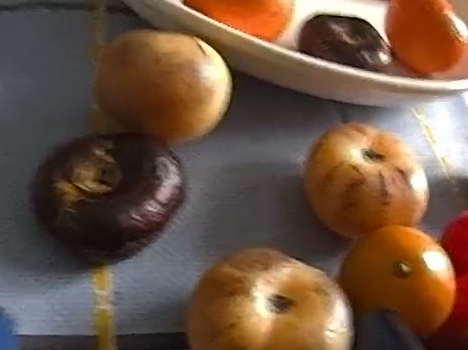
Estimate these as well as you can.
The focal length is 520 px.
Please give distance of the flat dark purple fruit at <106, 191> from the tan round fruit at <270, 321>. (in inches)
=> About 2.4 in, straight-line.
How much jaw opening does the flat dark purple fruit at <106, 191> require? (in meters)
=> The flat dark purple fruit at <106, 191>: about 0.047 m.
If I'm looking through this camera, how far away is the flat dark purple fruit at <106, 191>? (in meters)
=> About 0.153 m.
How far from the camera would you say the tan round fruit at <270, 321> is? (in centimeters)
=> The depth is 12.6 cm.
